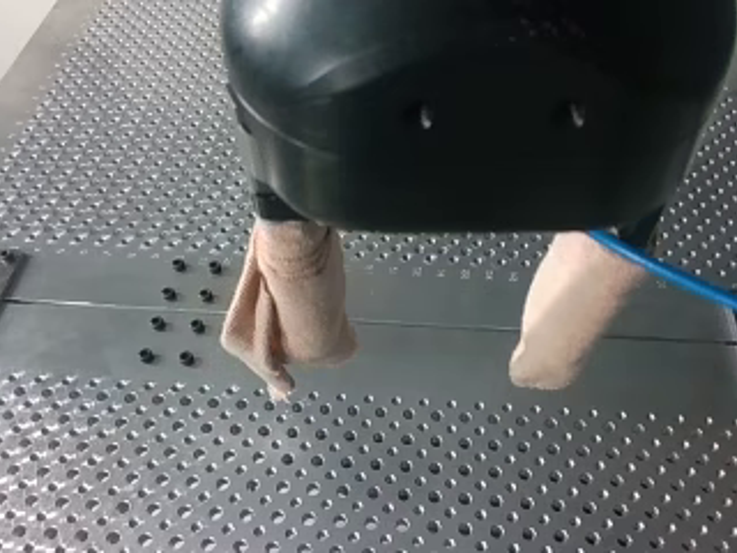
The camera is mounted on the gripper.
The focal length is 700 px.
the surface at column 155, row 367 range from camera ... 54 cm
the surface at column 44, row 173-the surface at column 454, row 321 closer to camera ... the surface at column 454, row 321
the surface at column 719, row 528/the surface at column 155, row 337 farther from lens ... the surface at column 155, row 337
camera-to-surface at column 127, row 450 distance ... 49 cm
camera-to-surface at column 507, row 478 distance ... 47 cm
